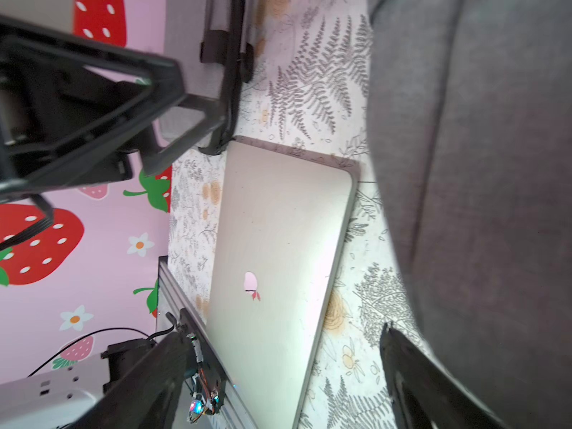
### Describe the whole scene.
A closed silver laptop lies on a white surface patterned with ferns and flowers, with a large piece of dark grey fabric to its right. Black and grey mechanical parts reach in from the upper left, and another device with exposed wires is at the lower left. Behind them is a pink backdrop decorated with red strawberries and white flowers.

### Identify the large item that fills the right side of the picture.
It is a piece of dark grey fabric with a visible seam or fold running down it.

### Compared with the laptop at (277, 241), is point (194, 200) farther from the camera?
Yes.

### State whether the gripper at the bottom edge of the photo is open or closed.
The gripper is open, with a wide gap between its two dark fingers.

